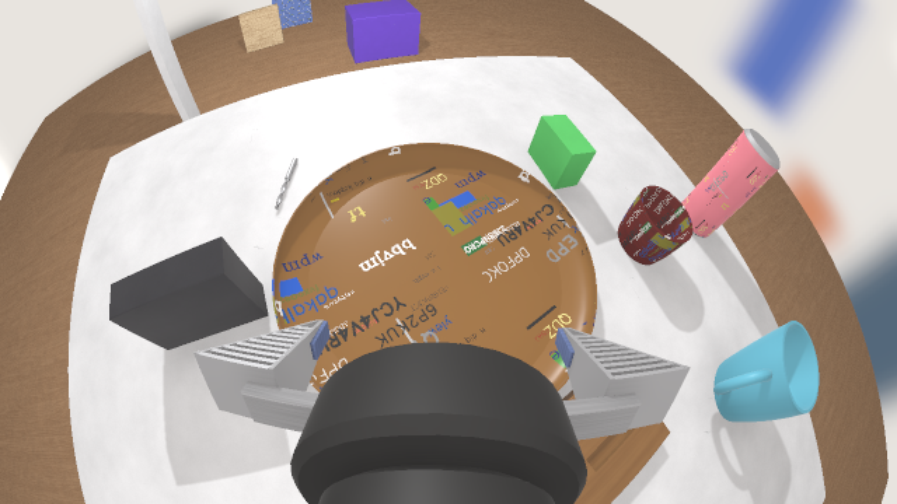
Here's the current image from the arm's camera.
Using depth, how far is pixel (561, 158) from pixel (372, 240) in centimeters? 18.1
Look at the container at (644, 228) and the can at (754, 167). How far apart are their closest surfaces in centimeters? 5.4
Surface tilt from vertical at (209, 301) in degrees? 0
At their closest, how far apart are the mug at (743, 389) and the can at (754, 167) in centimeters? 13.4
